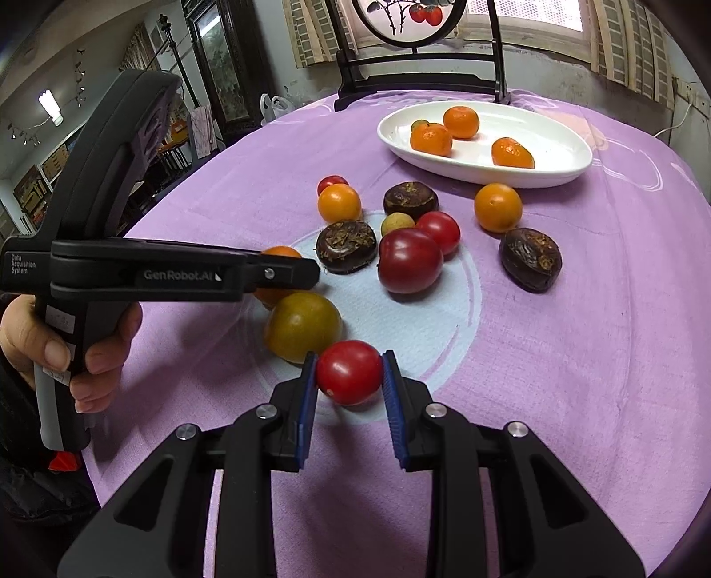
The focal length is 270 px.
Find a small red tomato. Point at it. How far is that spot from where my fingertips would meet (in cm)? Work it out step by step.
Where the fingertips would meet: pixel (354, 365), depth ≈ 12.9 cm
Small red tomato: pixel (349, 370), depth ≈ 10.5 cm
Ahead = object depth - fingertip depth = 10.5 - 12.9 = -2.4 cm
Right of the fingertips ≈ -0.2 cm
Down from the fingertips ≈ -0.5 cm
Distance = √(ahead² + right² + down²) = √((-2.4)² + (-0.2)² + (-0.5)²) = 2.5 cm
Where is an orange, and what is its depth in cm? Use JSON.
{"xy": [497, 203], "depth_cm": 16.2}
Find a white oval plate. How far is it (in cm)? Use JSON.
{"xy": [561, 155], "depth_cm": 22.2}
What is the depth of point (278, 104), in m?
1.022
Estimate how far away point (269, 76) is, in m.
1.235
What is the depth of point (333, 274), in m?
0.190
